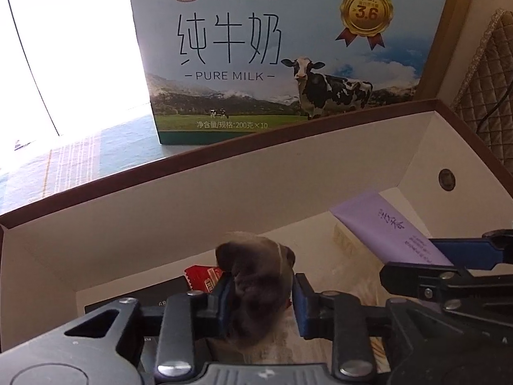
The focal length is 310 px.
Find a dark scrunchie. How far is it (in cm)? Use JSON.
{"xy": [256, 277], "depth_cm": 13.9}
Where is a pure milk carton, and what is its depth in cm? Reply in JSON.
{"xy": [285, 52], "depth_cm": 25.2}
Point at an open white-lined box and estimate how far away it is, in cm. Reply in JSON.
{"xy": [197, 206], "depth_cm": 20.5}
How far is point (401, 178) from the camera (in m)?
0.297
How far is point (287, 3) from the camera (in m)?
0.214
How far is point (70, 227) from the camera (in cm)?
16.6
